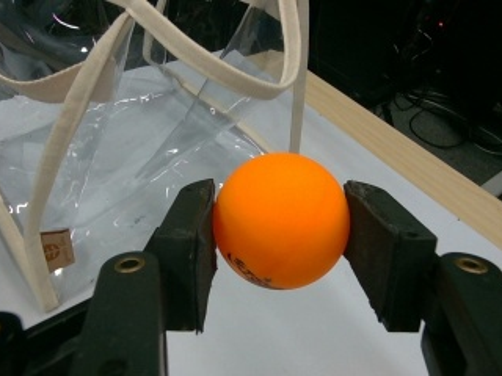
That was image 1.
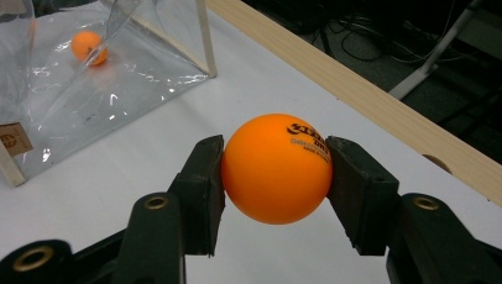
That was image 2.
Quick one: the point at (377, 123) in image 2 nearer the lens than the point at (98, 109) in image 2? Nope.
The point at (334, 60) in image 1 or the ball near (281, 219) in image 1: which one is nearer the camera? The ball near (281, 219) in image 1.
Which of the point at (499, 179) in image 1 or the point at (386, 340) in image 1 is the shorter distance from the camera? The point at (386, 340) in image 1.
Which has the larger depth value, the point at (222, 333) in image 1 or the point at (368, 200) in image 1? The point at (222, 333) in image 1.
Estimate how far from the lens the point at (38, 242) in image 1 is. 0.218 m.
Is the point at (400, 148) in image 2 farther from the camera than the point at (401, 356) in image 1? Yep.
